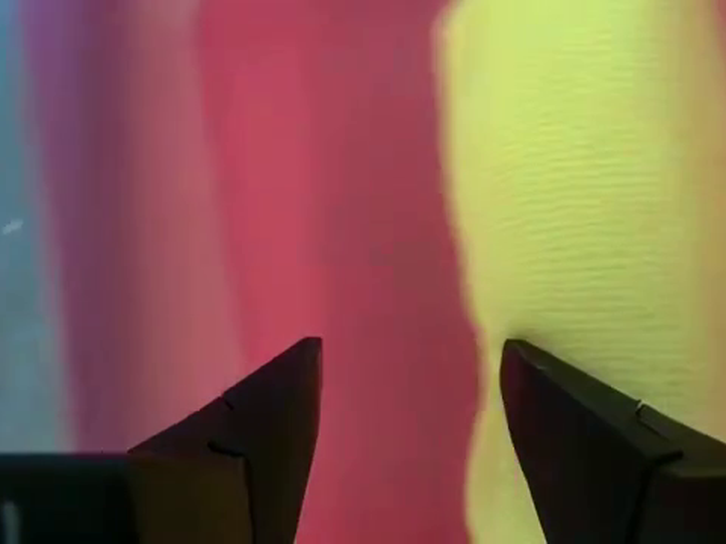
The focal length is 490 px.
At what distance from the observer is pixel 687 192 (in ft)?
0.300

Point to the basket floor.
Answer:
(324, 180)

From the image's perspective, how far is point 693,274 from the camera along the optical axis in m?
0.090

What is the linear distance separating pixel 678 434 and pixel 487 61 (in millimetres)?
86

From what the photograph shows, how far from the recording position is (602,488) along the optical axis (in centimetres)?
6.6

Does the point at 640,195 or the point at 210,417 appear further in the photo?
the point at 640,195

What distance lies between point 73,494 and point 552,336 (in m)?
0.087

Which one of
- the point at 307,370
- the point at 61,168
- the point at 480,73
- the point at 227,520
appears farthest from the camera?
the point at 61,168

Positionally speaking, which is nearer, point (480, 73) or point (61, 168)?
point (480, 73)

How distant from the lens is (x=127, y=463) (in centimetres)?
3.5

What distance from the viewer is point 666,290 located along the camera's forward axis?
0.090 metres

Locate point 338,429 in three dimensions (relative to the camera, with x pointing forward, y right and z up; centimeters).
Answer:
(16.2, -0.8, -5.2)

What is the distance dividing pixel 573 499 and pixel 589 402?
16mm

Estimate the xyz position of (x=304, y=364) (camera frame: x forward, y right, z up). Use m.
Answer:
(0.087, -0.010, -0.017)

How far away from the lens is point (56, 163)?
0.218m

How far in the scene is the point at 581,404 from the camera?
0.234 ft

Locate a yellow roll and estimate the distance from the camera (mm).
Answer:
(596,212), 95 mm

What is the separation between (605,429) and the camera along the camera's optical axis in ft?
0.214

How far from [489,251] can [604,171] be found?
28mm
